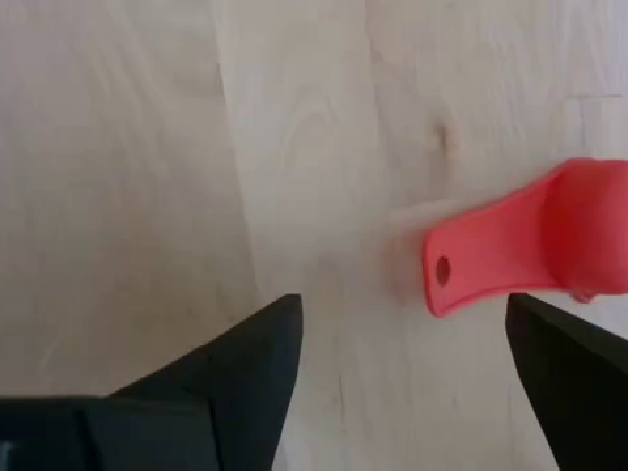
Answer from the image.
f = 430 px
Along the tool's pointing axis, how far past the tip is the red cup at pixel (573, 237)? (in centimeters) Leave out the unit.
5.8
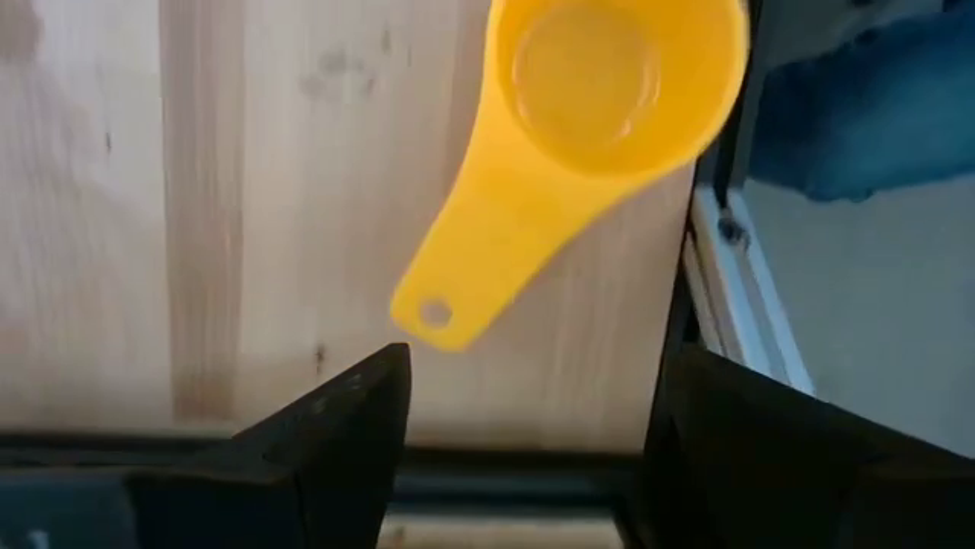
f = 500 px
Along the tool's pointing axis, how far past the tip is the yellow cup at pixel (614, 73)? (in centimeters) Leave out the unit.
7.6
